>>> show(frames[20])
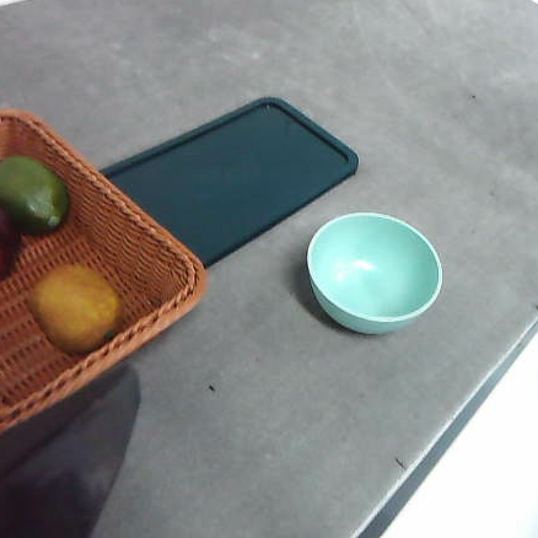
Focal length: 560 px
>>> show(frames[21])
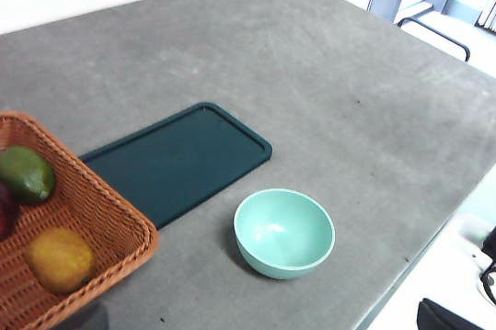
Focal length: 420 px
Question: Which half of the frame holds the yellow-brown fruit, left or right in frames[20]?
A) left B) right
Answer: A) left

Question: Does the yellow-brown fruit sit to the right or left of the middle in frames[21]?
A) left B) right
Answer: A) left

